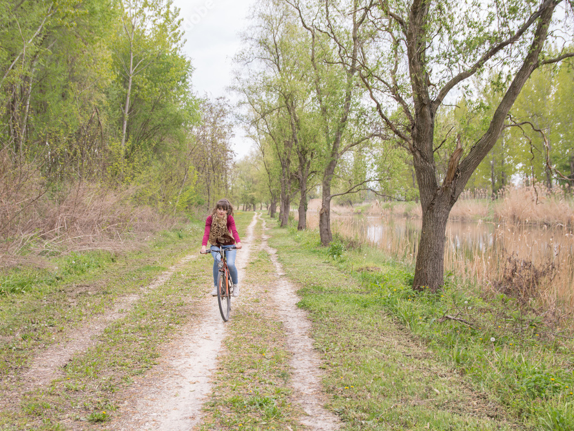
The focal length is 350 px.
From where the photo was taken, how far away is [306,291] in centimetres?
827

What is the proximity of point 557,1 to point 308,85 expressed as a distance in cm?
1104

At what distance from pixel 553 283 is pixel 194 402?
7372 millimetres

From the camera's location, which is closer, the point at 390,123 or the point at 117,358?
the point at 117,358

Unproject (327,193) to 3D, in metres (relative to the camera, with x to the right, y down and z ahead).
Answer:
(1.76, -0.96, 15.49)

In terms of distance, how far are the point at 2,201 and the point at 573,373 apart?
37.1 ft

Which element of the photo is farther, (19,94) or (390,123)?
(19,94)

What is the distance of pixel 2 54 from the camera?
28.9 ft

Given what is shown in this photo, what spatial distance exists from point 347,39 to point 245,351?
938 centimetres

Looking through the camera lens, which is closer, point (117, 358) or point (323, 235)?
point (117, 358)

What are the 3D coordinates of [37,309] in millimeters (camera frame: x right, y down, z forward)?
(-4342, 1626, 6029)

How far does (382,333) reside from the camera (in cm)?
566

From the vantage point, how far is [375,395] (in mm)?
3830

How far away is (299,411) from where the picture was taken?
3.58 meters

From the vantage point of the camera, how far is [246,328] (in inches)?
233

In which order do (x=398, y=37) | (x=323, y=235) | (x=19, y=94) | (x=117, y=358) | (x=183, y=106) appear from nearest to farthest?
(x=117, y=358)
(x=398, y=37)
(x=19, y=94)
(x=323, y=235)
(x=183, y=106)

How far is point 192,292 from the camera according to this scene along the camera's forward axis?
8053 millimetres

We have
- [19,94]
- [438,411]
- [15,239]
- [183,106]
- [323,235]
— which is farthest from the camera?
[183,106]

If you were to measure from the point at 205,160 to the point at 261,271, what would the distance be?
781 inches

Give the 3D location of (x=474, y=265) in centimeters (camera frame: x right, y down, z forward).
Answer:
(475, 127, 909)

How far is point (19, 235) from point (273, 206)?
39.8m

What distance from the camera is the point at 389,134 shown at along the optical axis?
919 cm

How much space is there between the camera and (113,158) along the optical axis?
14597mm
